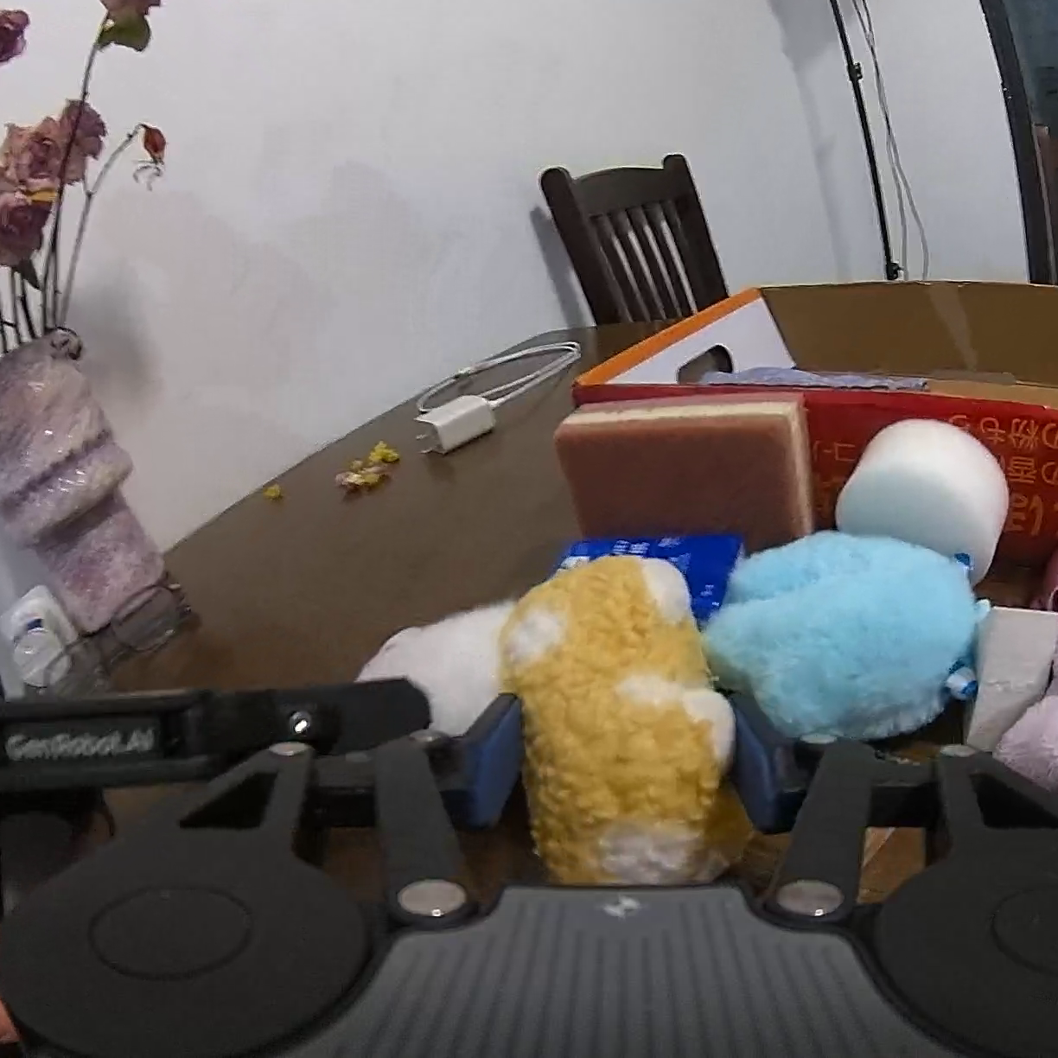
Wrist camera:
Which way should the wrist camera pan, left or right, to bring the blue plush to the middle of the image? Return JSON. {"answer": "right"}
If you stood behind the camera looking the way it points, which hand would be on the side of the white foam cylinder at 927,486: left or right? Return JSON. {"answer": "right"}
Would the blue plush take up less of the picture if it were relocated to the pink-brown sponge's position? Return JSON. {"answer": "yes"}
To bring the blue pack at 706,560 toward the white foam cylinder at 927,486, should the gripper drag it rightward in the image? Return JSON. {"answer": "yes"}
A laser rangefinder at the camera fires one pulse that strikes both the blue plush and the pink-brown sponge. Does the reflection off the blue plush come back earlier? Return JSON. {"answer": "yes"}
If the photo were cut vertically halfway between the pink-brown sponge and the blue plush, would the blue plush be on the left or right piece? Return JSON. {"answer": "right"}
